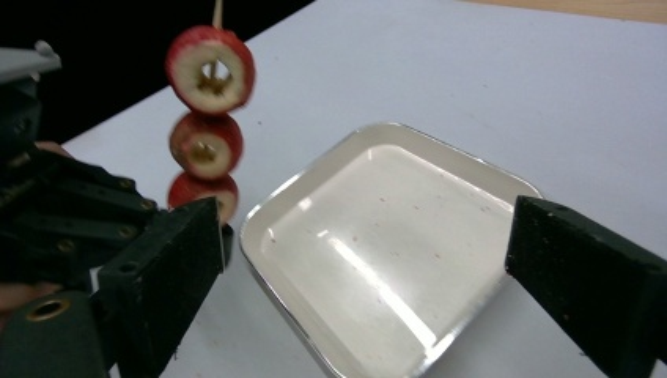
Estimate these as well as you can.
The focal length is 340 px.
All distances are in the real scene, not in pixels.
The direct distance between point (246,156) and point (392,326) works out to 20.9 cm.
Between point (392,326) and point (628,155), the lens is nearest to point (392,326).
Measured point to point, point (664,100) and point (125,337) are 32.9 cm apart.
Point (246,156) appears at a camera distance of 32.2 cm.
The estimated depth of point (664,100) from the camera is 23.4 cm.
